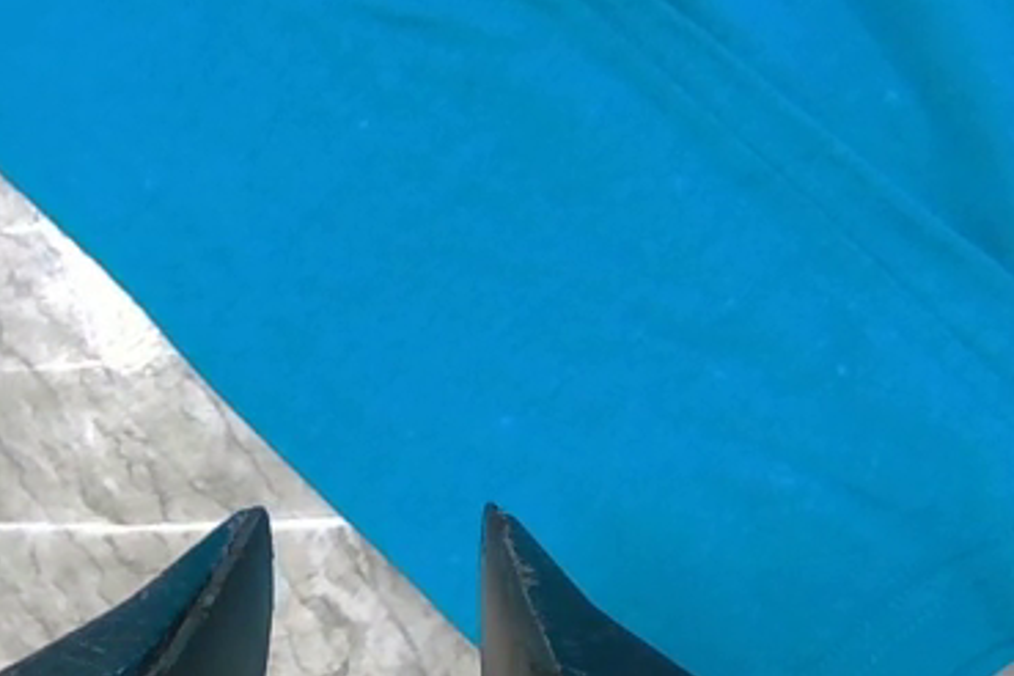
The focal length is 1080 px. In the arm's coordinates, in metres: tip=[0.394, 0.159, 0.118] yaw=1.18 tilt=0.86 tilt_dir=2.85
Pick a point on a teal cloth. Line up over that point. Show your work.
Teal cloth: pixel (636, 149)
Where the gripper would land: (441, 476)
Error right in the image ≈ 0.044 m
Error up in the image ≈ 0.073 m
Image right, in the arm's axes = (cos(yaw), sin(yaw)) = (cos(1.18), sin(1.18)) = (0.381, 0.925)
Image up, in the arm's axes = (-sin(yaw), cos(yaw)) = (-0.925, 0.381)
Move = error right * image right + error up * image up = 0.044 * (0.381, 0.925) + 0.073 * (-0.925, 0.381) = (-0.051, 0.069) m
Goal = tip + move = (0.394, 0.159) + (-0.051, 0.069) = (0.343, 0.228) m
Distance to move = sqrt((-0.051)^2 + 0.069^2) = 0.086 m
Lined up before the move (within 0.02 m)? 0.086 >= 0.02, so no
